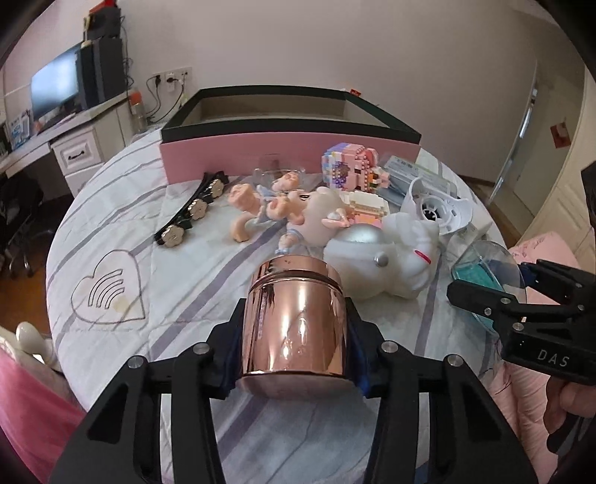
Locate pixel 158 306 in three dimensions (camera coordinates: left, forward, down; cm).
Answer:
(7.9, 11.5, 3.6)

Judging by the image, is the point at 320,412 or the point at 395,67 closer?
the point at 320,412

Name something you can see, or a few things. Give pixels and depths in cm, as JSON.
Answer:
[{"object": "round table", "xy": [123, 209], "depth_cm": 16.9}, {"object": "black flower hair clip", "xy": [194, 209], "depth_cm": 16.2}, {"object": "white plush toy", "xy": [387, 257], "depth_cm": 10.8}, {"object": "block model", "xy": [350, 168], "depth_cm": 18.4}, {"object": "shiny rose-gold jar", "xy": [294, 320], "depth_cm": 7.9}]

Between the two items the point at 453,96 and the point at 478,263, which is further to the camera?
the point at 453,96

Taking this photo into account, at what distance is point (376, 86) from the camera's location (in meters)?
1.231

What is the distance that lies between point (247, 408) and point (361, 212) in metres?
0.146

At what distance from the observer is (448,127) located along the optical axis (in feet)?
4.992

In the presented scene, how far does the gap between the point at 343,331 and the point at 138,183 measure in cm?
23.9

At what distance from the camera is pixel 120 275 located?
0.124 metres

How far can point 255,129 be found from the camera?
18.9 cm

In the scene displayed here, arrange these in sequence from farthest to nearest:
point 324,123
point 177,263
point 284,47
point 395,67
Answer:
point 395,67 → point 284,47 → point 324,123 → point 177,263

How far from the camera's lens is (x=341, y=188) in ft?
0.664

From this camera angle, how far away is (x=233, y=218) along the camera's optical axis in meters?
0.172

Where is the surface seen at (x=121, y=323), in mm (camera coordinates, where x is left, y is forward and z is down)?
(102, 103, 47)

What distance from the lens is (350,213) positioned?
16.0cm

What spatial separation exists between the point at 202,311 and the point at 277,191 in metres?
0.091

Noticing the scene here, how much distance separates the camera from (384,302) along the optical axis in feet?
0.432

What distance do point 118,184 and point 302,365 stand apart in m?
0.260
